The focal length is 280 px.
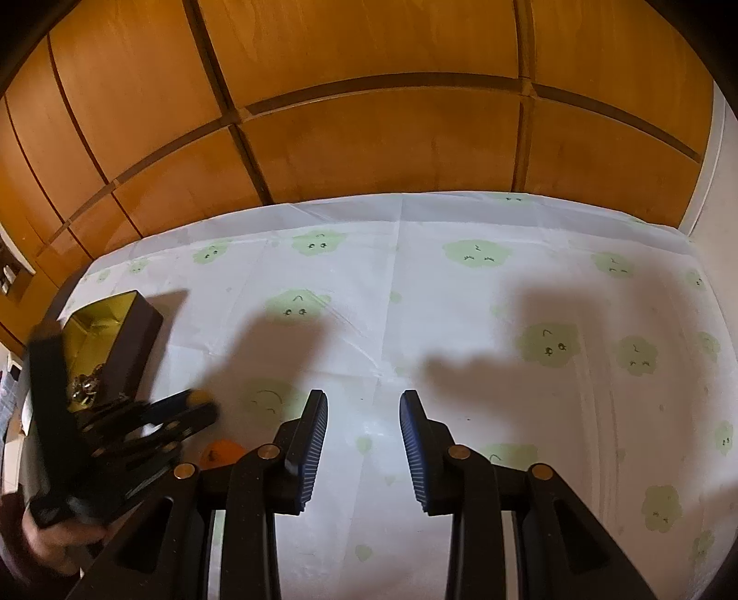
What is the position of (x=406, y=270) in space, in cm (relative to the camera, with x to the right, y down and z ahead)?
(4.3, -5.1, 27.6)

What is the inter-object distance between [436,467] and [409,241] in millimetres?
261

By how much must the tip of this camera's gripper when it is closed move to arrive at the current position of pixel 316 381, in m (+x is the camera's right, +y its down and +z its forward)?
(-0.039, 0.012, 0.096)

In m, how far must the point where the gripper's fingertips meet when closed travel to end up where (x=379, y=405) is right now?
0.081

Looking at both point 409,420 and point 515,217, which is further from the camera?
point 515,217

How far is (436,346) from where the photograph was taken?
0.739ft

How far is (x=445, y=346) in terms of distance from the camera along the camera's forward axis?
22.3 centimetres

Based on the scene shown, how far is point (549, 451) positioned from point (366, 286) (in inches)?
8.55

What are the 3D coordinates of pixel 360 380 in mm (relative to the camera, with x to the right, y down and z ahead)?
(-2, 45, 220)

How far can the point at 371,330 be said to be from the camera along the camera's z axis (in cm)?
24.5

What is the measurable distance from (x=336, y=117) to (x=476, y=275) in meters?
0.263

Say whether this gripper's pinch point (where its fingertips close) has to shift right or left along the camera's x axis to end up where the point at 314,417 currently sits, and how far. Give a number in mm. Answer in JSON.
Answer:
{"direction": "left", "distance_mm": 19}

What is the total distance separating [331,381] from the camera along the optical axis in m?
0.223

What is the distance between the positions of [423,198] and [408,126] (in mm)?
100

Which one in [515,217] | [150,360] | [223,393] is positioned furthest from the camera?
[515,217]

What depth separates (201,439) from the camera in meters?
0.205

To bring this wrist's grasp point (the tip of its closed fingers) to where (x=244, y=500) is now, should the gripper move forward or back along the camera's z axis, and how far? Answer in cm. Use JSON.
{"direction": "back", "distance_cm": 7.3}

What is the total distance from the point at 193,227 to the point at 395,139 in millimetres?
373

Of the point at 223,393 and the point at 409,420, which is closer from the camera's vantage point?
the point at 409,420

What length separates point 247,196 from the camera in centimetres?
41.2

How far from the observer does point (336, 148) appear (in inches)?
13.06

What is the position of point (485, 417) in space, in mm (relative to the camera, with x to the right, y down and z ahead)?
(89, 70, 185)

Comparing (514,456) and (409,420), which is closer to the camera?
(409,420)

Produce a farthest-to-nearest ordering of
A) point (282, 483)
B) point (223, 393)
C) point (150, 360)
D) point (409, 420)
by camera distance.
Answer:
1. point (150, 360)
2. point (223, 393)
3. point (409, 420)
4. point (282, 483)

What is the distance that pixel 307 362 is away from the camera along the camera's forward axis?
23.7 centimetres

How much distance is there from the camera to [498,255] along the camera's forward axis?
0.269m

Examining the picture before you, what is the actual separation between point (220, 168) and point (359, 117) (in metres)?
0.238
